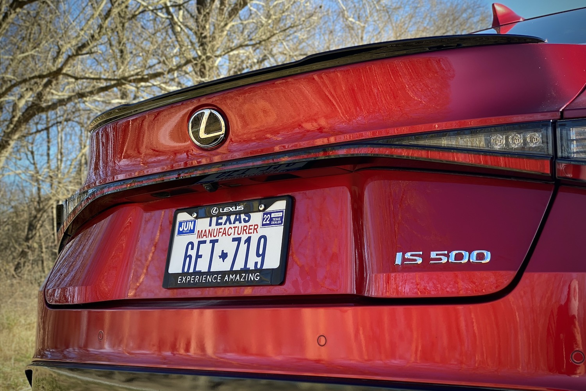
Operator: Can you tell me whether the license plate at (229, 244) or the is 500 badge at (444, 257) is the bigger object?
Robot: The license plate.
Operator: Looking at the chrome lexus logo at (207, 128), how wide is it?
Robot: About 0.09 metres.
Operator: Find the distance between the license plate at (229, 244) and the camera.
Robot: About 2.02 metres.
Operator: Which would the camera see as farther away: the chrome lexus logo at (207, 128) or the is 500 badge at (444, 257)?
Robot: The chrome lexus logo.
